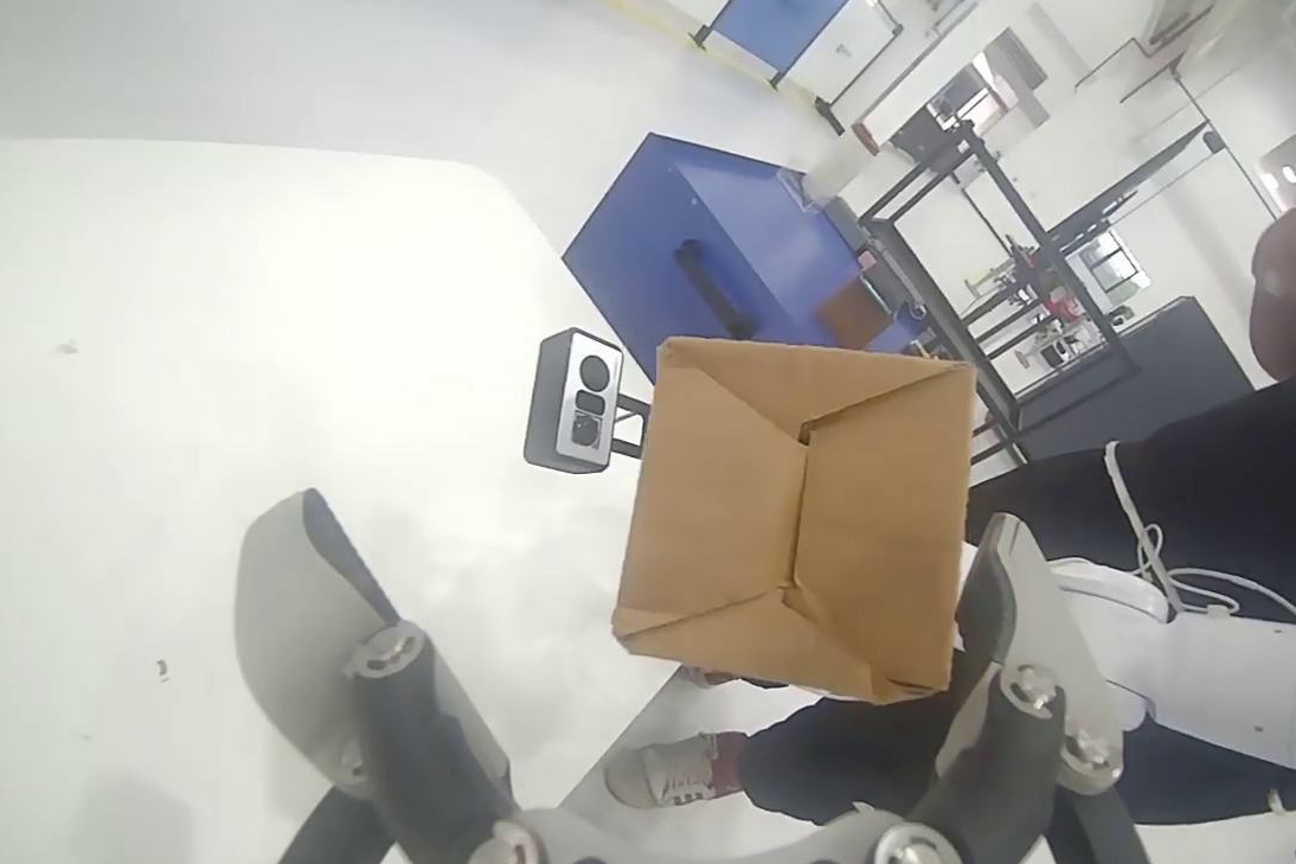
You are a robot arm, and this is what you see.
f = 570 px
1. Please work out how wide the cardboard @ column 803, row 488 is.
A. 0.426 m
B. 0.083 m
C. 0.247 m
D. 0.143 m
B
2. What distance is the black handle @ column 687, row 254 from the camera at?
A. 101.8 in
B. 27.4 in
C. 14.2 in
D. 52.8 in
B
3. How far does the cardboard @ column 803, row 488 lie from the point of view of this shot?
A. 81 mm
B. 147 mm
B
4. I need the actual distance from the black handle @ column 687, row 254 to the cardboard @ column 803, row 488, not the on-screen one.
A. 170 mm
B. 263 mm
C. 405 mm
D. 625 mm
D
